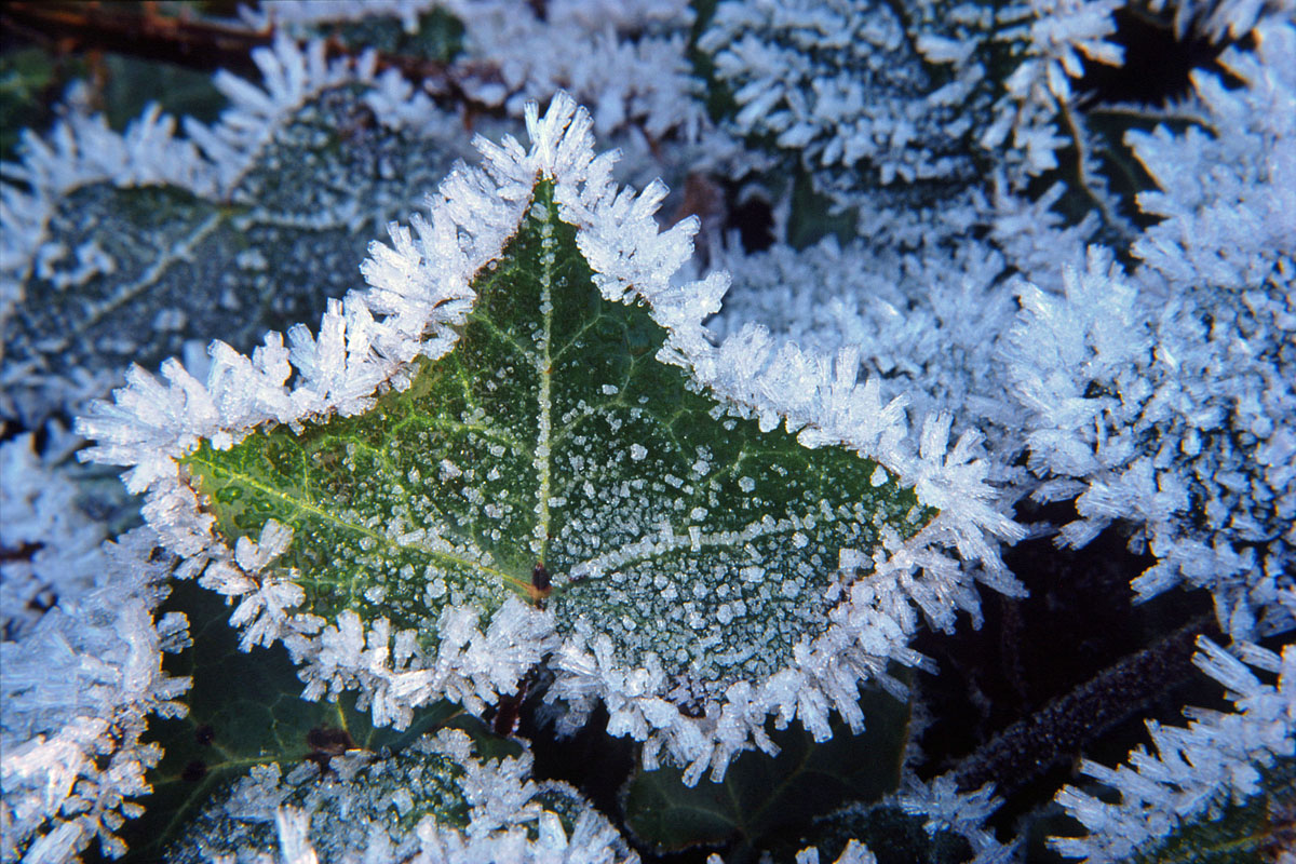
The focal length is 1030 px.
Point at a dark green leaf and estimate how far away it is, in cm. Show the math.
Location: (772, 786)
Opposite edges: (635, 831), (905, 740)
Size in the image = √((905 - 635)² + (831 - 740)²) = 285 px
Real size ≈ 2.1 cm
Distance = focal length · real size / size in the image = 1030 · 2.1 / 285 = 7.6 cm
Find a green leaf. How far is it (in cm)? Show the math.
Location: (562, 486)
Opposite edges: (188, 455), (914, 532)
Size in the image = √((914 - 188)² + (532 - 455)²) = 730 px
Real size ≈ 5.0 cm
Distance = focal length · real size / size in the image = 1030 · 5.0 / 730 = 7.1 cm
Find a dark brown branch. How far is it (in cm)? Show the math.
Location: (1082, 713)
Opposite edges: (960, 787), (1217, 628)
Size in the image = √((1217 - 960)² + (787 - 628)²) = 302 px
Real size ≈ 2.3 cm
Distance = focal length · real size / size in the image = 1030 · 2.3 / 302 = 7.8 cm
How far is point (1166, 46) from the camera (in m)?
0.095
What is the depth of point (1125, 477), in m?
0.070
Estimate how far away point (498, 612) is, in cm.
7.1
